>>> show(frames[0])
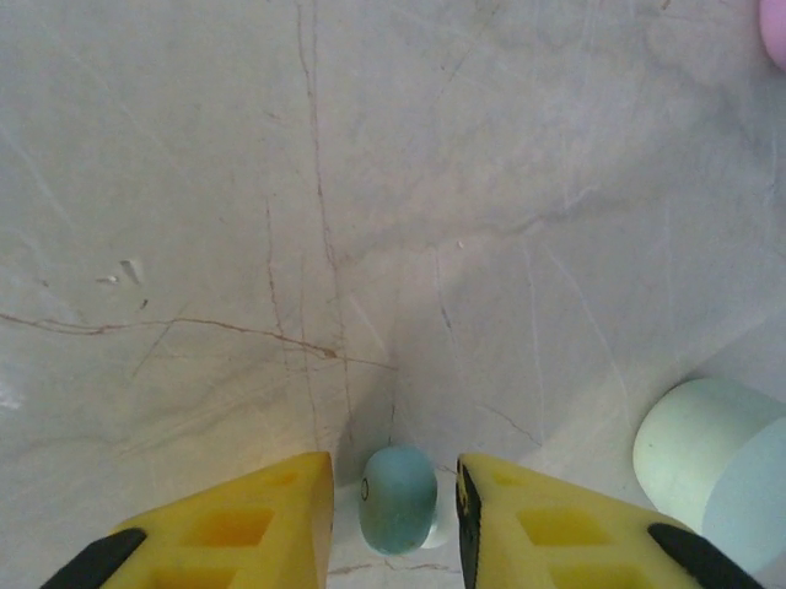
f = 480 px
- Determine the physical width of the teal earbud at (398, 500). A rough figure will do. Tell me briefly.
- Close to 14 mm.
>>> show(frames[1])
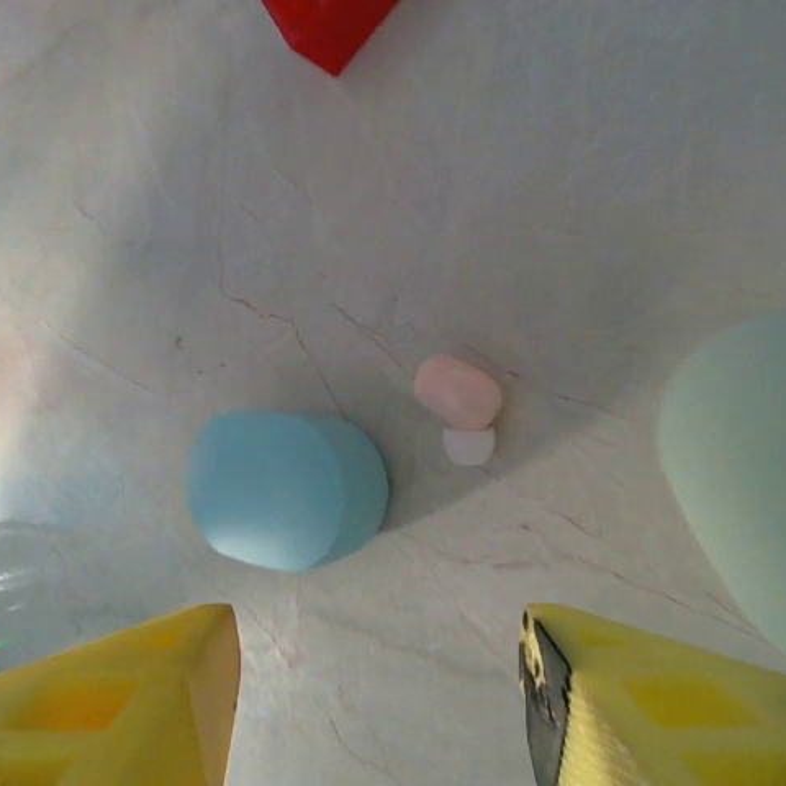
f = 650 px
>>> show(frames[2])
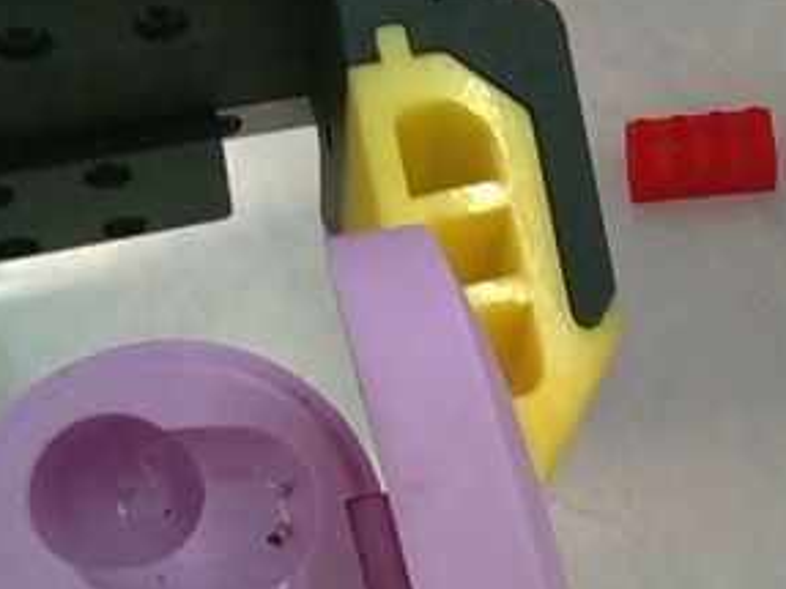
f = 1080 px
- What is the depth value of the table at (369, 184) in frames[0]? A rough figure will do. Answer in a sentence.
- It's 79 mm away.
